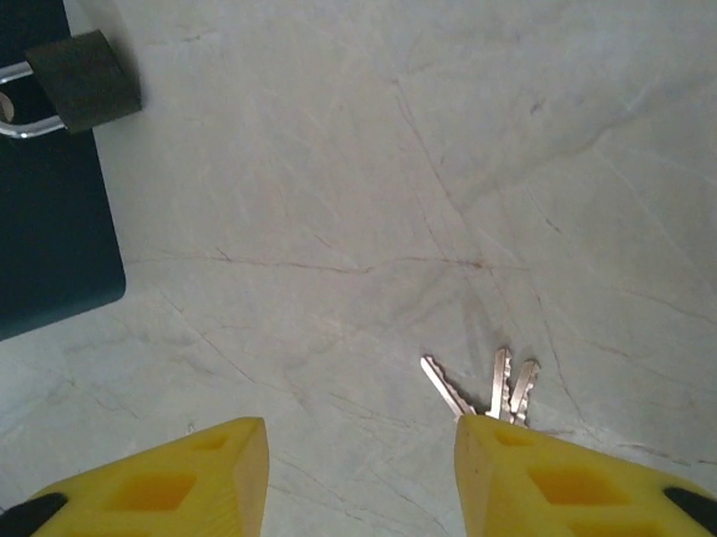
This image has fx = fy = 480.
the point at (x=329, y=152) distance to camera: 15.2 cm
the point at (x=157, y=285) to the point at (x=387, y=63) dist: 13.7 cm
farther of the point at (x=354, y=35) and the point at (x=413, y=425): The point at (x=413, y=425)
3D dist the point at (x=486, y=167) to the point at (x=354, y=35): 5.5 cm
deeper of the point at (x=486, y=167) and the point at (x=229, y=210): The point at (x=229, y=210)
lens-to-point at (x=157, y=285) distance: 20.7 cm
